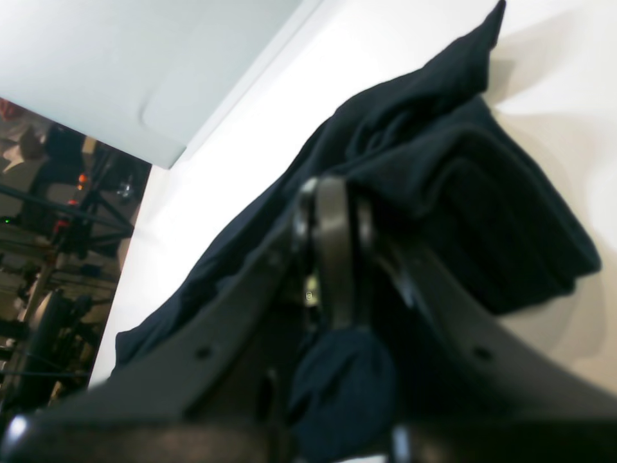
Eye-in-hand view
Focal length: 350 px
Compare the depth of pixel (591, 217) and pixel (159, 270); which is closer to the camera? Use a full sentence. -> In the depth comparison of pixel (591, 217) and pixel (159, 270), the closer one is pixel (591, 217).
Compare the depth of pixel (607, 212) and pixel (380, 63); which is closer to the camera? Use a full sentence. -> In the depth comparison of pixel (607, 212) and pixel (380, 63), the closer one is pixel (607, 212).
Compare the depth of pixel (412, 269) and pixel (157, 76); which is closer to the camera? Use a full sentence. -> In the depth comparison of pixel (412, 269) and pixel (157, 76), the closer one is pixel (412, 269).
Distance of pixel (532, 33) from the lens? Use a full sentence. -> Pixel (532, 33) has a depth from the camera of 211 millimeters.
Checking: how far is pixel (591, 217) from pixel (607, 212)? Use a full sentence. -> Going straight from pixel (591, 217) to pixel (607, 212) covers 6 millimeters.
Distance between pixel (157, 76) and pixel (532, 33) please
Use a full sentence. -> Taking depth into account, pixel (157, 76) and pixel (532, 33) are 614 millimeters apart.
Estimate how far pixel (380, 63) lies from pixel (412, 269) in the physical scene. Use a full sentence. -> The actual distance between pixel (412, 269) and pixel (380, 63) is close to 308 millimeters.
